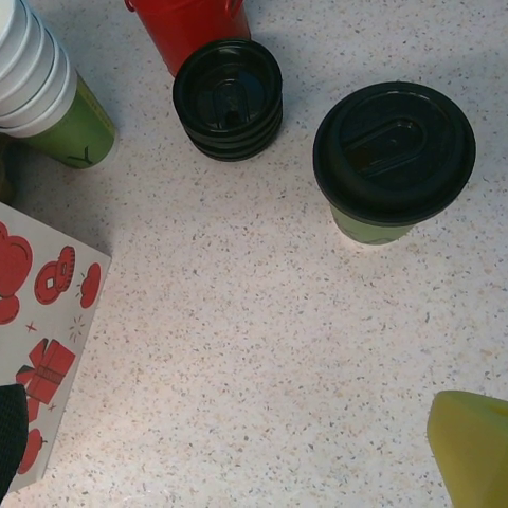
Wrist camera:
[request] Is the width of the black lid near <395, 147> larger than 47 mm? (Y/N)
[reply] Y.
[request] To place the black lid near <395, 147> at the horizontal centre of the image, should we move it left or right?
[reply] Left.
